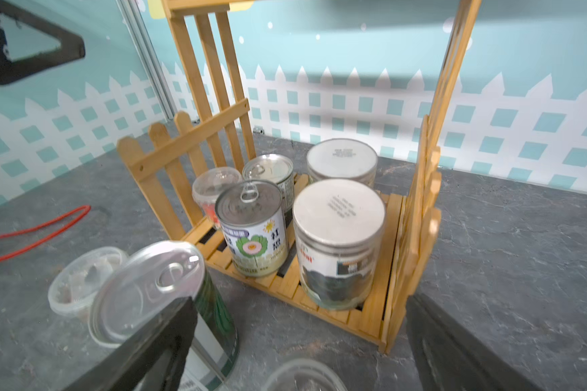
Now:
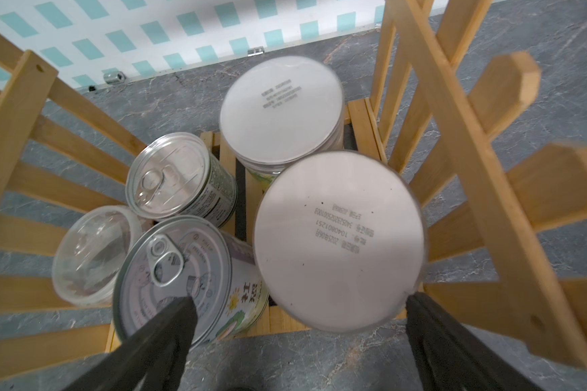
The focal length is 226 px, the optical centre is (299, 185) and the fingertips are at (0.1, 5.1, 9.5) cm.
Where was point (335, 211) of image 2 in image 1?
[342, 200]
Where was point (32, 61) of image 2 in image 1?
[245, 102]
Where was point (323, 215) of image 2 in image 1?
[335, 199]
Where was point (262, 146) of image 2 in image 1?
[322, 166]
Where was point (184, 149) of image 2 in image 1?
[280, 165]
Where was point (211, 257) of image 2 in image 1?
[271, 201]
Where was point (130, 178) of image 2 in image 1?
[248, 165]
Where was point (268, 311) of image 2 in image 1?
[273, 277]
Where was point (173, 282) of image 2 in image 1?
[249, 202]
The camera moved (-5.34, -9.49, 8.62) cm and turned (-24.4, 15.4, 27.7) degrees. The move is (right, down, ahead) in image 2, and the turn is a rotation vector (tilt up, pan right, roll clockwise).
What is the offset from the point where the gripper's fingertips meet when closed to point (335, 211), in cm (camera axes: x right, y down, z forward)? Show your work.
Match in image 1: (342, 200)
Lens distortion: small
With the camera's turn undone = (342, 200) rotated by (24.4, -15.4, -27.7) degrees = (261, 95)
Shift in y = 95 - 211 = -116 px
Pixels from centre = 95 - 185 = -90 px
Depth = (focal length * move down - pixels from centre * move ahead) / shift = (226 * (-9.49) - (-90) * 8.62) / (-116) = (-2144.74 - (-775.8)) / (-116) = -1368.94 / (-116) = 11.8 cm
Right of the camera: about 1.8 cm
Down from the camera: about 1.2 cm
From the fingertips = (right, down, depth) - fingertips = (1.8, 1.2, 11.8) - (0.1, 5.1, 9.5) = (1.7, -3.9, 2.3) cm
Between the fingers? no
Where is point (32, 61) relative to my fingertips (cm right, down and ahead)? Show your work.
Match in image 1: (245, 102)
Lens distortion: small, but non-square pixels can throw off triangulation
Depth: about 17.7 cm
Right of the camera: about -21.0 cm
Down from the camera: about -9.1 cm
From the fingertips = (right, down, depth) - fingertips = (-21.0, -9.1, 17.7) - (0.1, 5.1, 9.5) = (-21.1, -14.2, 8.2) cm
Between the fingers? no
